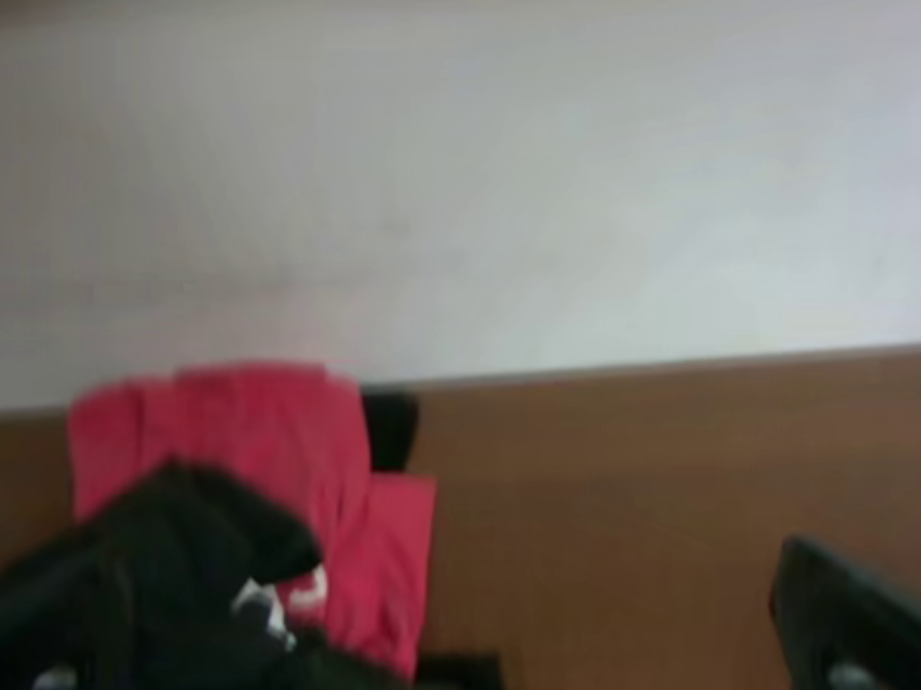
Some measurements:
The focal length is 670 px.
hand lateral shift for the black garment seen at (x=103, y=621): 46 mm to the left.
